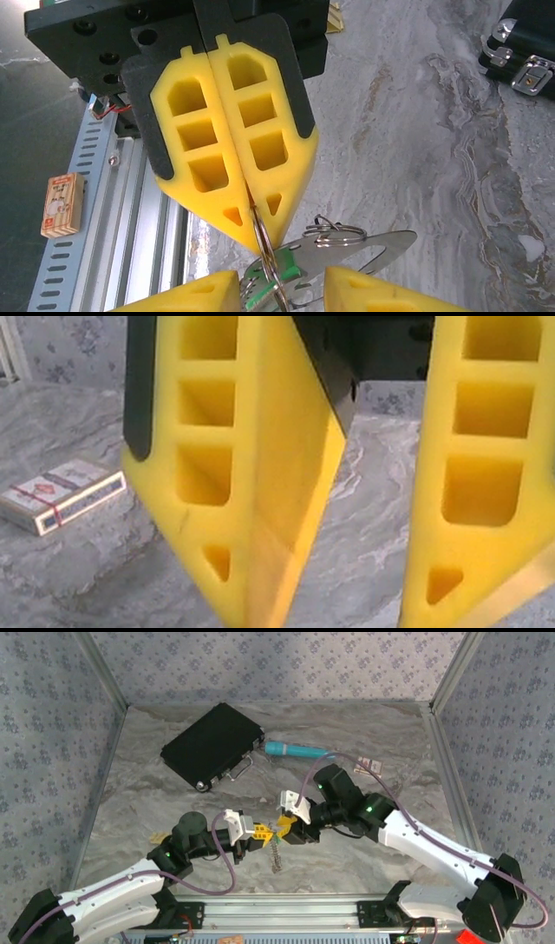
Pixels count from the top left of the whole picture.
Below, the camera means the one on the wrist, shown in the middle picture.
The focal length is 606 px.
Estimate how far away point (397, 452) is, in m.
0.581
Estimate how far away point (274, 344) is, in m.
0.101
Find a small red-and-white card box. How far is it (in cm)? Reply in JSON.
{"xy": [59, 495], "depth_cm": 48.4}
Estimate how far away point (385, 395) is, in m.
0.713
